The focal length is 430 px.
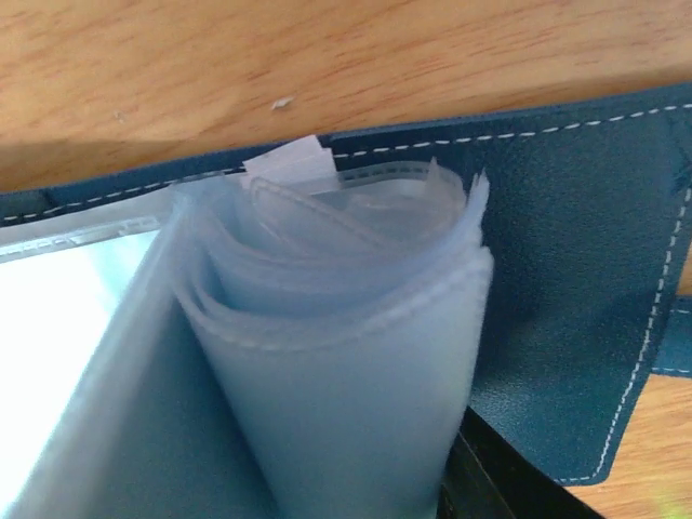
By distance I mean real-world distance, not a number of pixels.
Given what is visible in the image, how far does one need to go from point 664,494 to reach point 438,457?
0.102 m

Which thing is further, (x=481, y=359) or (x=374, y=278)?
(x=481, y=359)

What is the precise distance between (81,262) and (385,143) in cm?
5.5

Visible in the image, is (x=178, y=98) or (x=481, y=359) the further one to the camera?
(x=481, y=359)

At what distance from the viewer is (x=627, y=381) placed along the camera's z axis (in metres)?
0.094

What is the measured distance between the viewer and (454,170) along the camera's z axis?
6.7 cm

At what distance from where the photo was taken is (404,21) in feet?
0.187

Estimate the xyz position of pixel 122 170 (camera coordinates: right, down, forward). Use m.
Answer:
(-0.035, -0.014, 0.068)

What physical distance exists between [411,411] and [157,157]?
55 millimetres

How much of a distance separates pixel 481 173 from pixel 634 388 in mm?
68

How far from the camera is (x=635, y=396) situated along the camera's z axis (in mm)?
97

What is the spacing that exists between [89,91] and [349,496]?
7.3 cm

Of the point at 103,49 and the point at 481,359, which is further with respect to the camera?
the point at 481,359

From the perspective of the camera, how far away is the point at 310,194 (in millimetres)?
67

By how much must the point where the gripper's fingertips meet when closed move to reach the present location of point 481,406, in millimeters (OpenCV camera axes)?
(32, 1, 3)

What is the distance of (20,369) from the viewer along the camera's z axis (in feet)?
0.280

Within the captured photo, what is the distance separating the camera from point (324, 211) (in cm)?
6.4

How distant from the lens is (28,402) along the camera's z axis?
0.298 ft

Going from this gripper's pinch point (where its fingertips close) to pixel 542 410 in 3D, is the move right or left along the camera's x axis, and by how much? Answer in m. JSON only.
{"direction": "right", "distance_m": 0.046}

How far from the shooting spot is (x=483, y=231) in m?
0.073

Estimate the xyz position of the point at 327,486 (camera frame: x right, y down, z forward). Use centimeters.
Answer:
(-0.3, 3.6, 6.7)

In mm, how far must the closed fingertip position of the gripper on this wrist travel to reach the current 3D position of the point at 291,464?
30

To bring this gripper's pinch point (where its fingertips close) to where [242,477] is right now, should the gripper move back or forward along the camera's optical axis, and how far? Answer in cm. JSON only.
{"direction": "back", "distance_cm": 2.6}

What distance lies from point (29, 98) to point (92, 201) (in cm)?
1.7

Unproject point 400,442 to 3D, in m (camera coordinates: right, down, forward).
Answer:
(0.009, 0.028, 0.063)
